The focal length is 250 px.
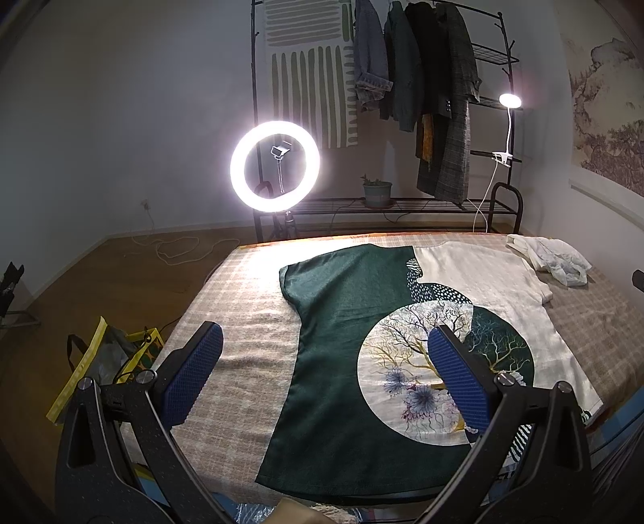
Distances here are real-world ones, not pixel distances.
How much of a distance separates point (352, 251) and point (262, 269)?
0.225 meters

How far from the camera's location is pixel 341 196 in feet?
5.121

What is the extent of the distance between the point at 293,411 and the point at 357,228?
4.324 ft

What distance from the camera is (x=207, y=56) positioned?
98.5 cm

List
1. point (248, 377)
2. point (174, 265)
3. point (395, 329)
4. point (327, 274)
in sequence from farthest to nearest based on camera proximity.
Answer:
point (174, 265), point (327, 274), point (395, 329), point (248, 377)

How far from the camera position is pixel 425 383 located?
0.892ft

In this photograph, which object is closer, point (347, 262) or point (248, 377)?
point (248, 377)

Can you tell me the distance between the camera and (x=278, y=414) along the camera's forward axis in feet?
0.862

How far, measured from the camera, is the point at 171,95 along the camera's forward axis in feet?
3.705

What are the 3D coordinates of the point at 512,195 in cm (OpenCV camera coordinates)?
(123.7, -38.9, 121.9)

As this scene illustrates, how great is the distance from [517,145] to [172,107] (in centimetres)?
233.7

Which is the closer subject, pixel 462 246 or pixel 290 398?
pixel 290 398

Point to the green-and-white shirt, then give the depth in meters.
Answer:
(402, 323), 0.377 meters

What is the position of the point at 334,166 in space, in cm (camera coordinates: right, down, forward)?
(7.9, -55.3, 147.3)

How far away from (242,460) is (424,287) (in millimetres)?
423

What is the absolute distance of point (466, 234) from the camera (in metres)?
0.661

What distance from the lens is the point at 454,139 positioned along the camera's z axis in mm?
836

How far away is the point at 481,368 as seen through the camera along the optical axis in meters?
0.066
